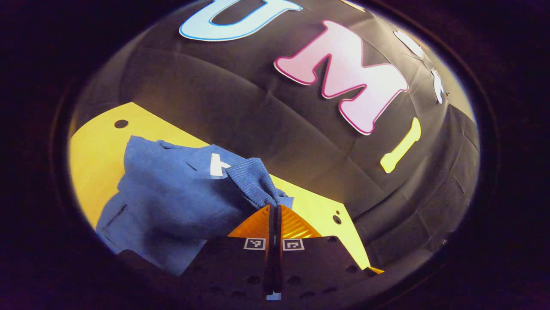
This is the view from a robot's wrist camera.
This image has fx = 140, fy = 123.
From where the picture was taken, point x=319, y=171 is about 452 millimeters away.
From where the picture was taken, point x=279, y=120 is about 346 millimeters away.
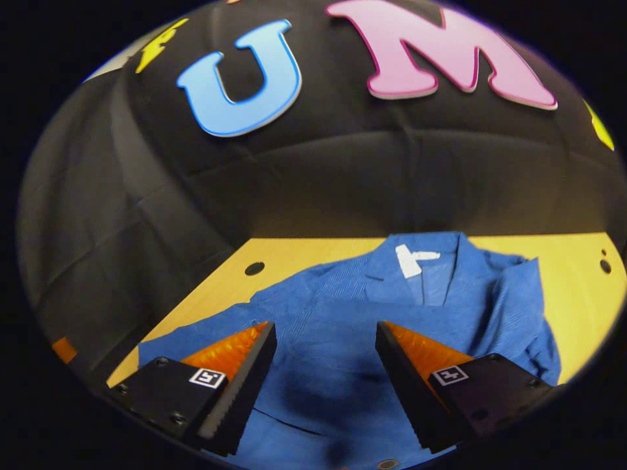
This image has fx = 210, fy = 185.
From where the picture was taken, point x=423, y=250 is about 356 millimeters away.
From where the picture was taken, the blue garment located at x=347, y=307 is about 293 millimeters away.
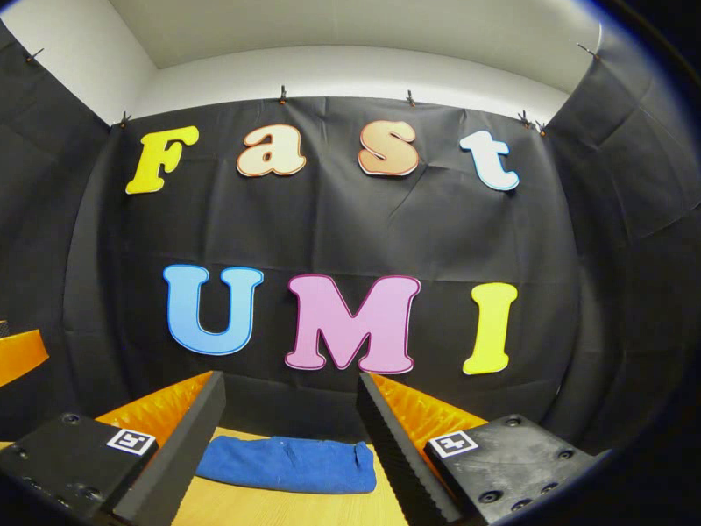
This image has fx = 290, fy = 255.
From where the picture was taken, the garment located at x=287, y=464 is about 564 millimeters away.
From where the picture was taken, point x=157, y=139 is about 825 millimeters away.
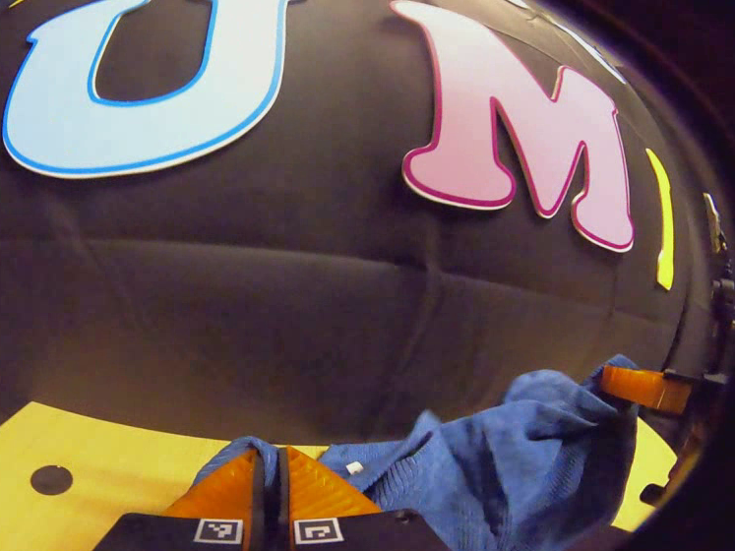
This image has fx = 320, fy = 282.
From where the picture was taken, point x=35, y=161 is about 142 millimeters away.
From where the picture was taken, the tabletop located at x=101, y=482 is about 156 millimeters away.
